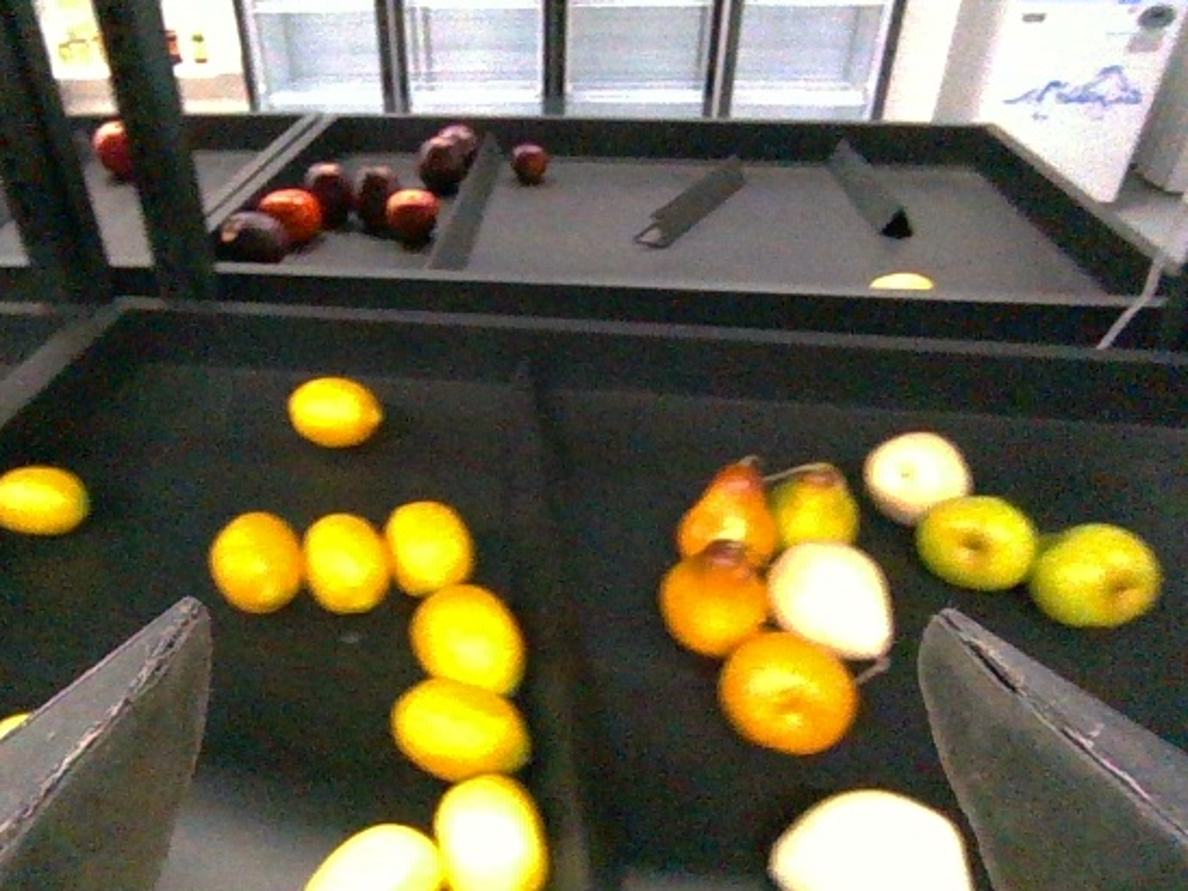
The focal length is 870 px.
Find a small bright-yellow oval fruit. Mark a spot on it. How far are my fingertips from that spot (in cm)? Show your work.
Where the fingertips would meet: at (561, 637), depth ≈ 10.0 cm
Small bright-yellow oval fruit: at (335, 411), depth ≈ 84.5 cm
Forward = object depth − fingertip depth = 84.5 − 10.0 = 74.5 cm
Right of the fingertips ≈ -16.2 cm
Down from the fingertips ≈ -5.3 cm
Straight-line distance = √(forward² + right² + down²) = √(74.5² + (-16.2)² + (-5.3)²) = 76.4 cm
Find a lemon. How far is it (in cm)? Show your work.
Pixel: (38, 498)
Edge pixels: (36, 466), (36, 533)
Span in the image = 533 − 466 = 67 px
Actual span ≈ 6.1 cm
Depth = focal length × actual span ÷ span in the image = 870 × 6.1 ÷ 67 = 79.2 cm
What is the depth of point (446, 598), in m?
0.61
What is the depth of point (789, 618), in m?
0.61
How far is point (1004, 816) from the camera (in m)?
0.09
